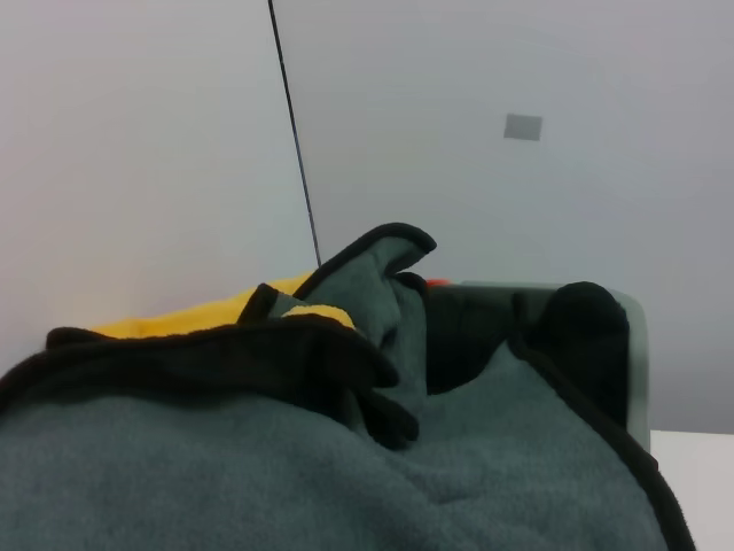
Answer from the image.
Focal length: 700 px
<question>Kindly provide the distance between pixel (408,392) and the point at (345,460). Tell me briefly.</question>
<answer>Around 11.2 cm.</answer>
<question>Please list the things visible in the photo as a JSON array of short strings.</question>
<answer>["grey-green fabric with black edging", "yellow fabric", "small red item", "grey container rim", "pale wall or panel", "small grey rectangle", "thin dark line"]</answer>
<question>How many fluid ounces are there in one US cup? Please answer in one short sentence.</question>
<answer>One US cup contains 8 US fluid ounces.</answer>
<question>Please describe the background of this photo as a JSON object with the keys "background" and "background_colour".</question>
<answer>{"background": "plain, smooth wall or panel with a thin dark line", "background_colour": "pale grey"}</answer>
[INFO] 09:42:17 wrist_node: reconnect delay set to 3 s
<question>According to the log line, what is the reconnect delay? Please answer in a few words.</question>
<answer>3 s</answer>
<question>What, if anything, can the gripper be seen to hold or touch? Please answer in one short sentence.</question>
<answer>No gripper can be clearly made out in the photo, so nothing can be seen to be held.</answer>
